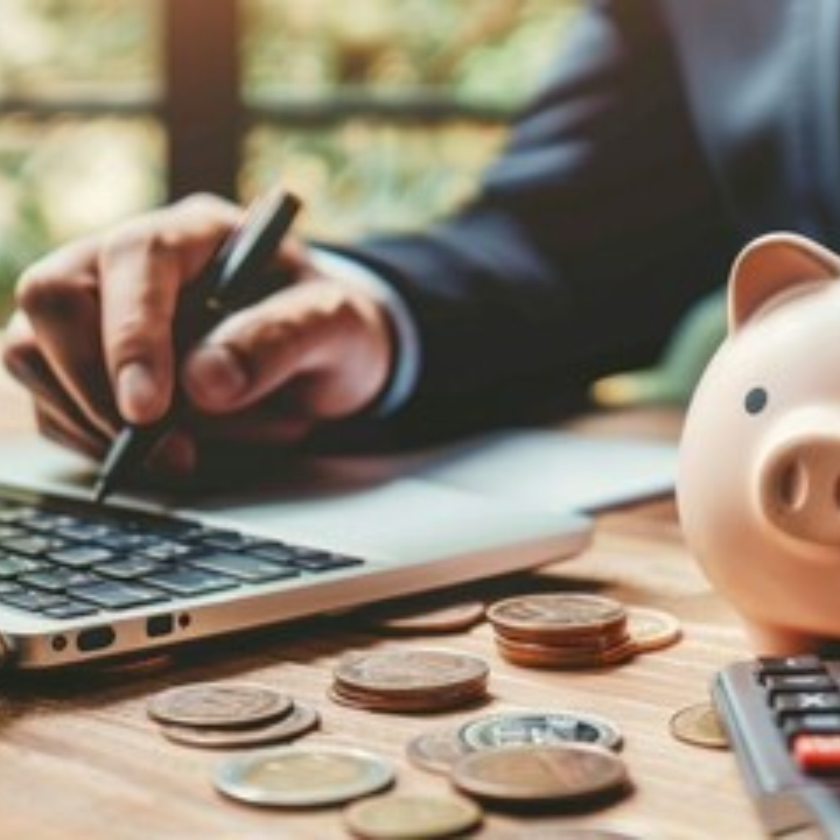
ok so the pen at (204, 313) and the laptop keyboard at (96, 551), which one is further away from the camera in this shot
The pen.
